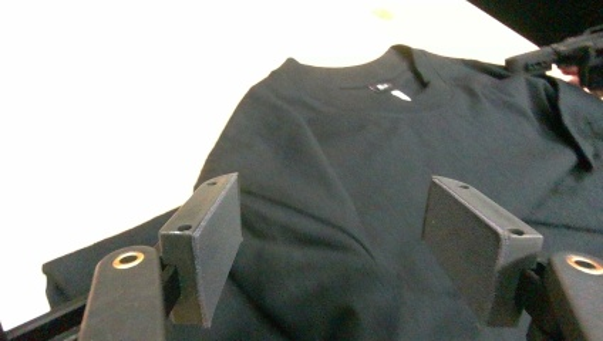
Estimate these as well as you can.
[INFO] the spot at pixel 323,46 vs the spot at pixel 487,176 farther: the spot at pixel 323,46
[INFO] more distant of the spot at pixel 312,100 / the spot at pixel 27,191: the spot at pixel 312,100
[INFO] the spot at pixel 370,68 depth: 0.295m
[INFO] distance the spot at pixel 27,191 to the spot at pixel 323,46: 0.263m
